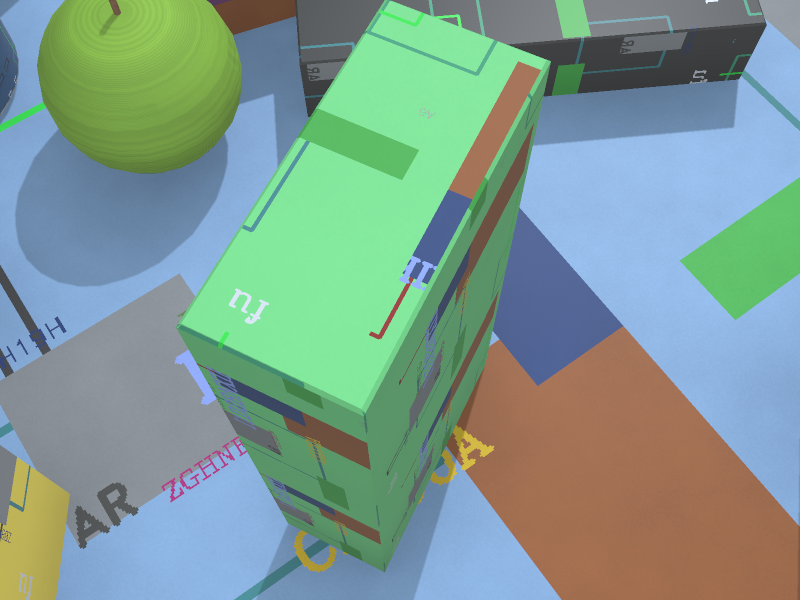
[request] Depth reading at the box near 372,277 in centimetres? Number only.
[reply] 17.2
[request] Need the closer of pixel 160,594 and pixel 413,108 to the camera.
[reply] pixel 413,108
[request] Which is more close to camera, pixel 690,548 or pixel 400,507?
[reply] pixel 400,507
[request] depth from camera for pixel 149,151
Report lengths in centimetres. Number only.
[reply] 34.9
